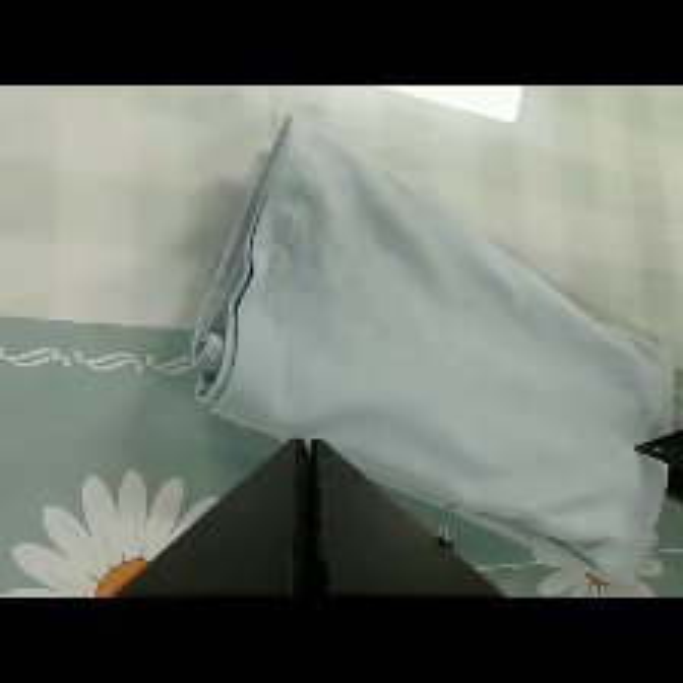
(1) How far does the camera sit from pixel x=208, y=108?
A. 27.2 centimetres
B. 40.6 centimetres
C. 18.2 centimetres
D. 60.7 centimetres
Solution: B
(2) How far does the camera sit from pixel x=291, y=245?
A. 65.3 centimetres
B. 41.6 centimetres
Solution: B
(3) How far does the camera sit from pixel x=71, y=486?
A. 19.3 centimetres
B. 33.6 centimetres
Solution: B
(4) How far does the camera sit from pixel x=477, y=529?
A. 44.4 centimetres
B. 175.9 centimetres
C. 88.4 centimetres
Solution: A
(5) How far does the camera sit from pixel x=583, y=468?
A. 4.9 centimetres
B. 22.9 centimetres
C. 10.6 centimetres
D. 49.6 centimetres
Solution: D
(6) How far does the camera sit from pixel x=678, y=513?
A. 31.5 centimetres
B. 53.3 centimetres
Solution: B
